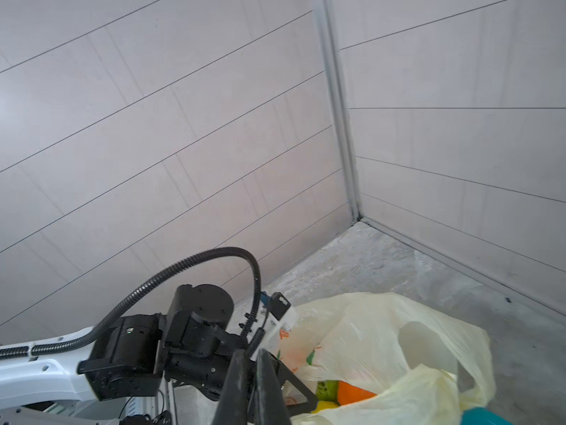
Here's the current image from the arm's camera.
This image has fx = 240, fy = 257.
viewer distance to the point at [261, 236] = 0.749 m.
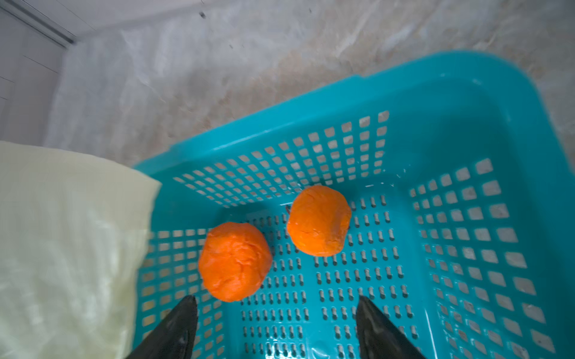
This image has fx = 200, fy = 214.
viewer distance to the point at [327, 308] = 0.194 m.
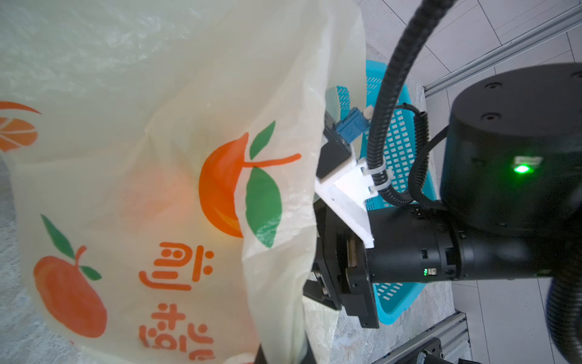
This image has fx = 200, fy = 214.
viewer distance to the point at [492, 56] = 0.639 m.
